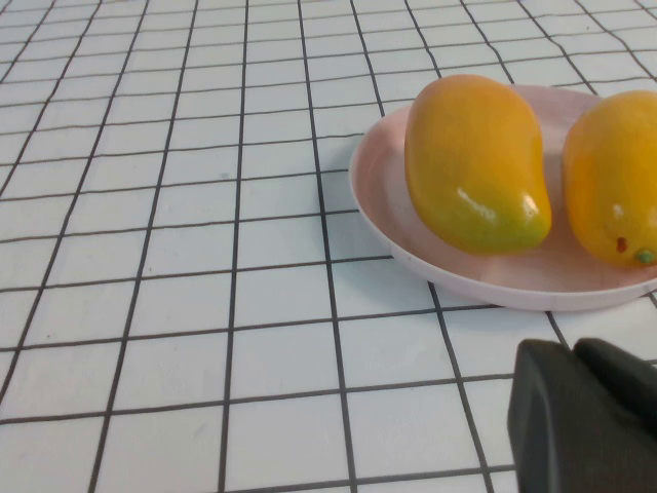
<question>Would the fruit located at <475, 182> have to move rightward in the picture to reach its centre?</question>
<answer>no</answer>
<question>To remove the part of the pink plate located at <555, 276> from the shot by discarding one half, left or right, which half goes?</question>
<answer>right</answer>
